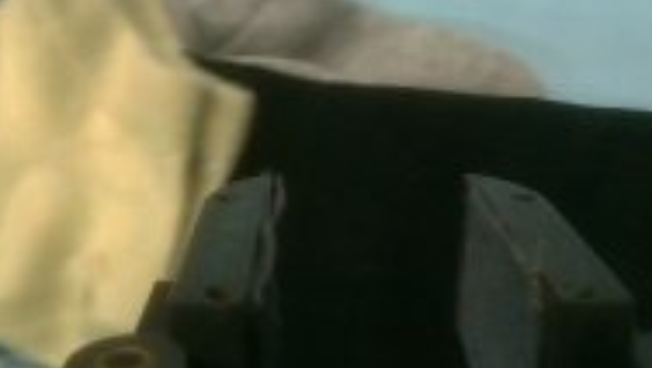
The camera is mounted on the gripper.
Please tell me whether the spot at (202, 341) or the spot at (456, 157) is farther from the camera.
The spot at (456, 157)

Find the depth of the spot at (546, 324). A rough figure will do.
About 74 millimeters

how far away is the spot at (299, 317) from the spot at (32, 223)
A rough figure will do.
About 70 millimeters

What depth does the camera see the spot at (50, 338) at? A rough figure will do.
About 175 millimeters

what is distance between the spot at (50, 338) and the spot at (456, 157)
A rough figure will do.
About 109 millimeters

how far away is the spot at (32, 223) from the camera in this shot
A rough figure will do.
About 173 millimeters

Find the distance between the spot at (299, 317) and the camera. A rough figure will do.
About 195 millimeters

